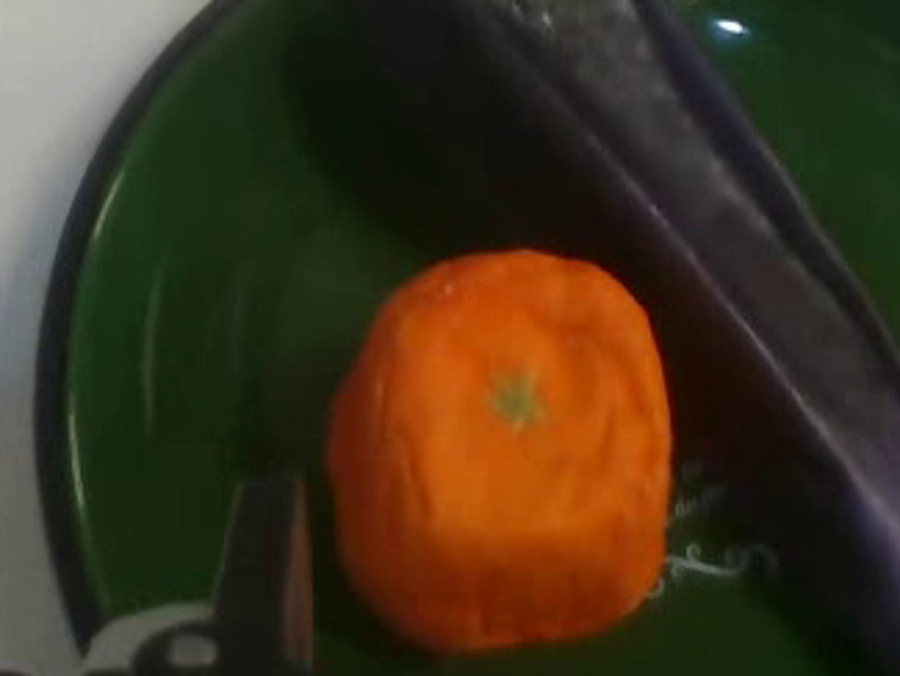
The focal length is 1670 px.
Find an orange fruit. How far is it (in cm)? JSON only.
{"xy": [502, 444], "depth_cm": 25.7}
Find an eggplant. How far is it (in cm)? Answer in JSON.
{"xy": [718, 231], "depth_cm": 28.8}
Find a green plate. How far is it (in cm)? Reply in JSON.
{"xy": [167, 300], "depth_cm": 30.0}
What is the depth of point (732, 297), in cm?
28.5
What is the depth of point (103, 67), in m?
0.340
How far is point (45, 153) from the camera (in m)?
0.329
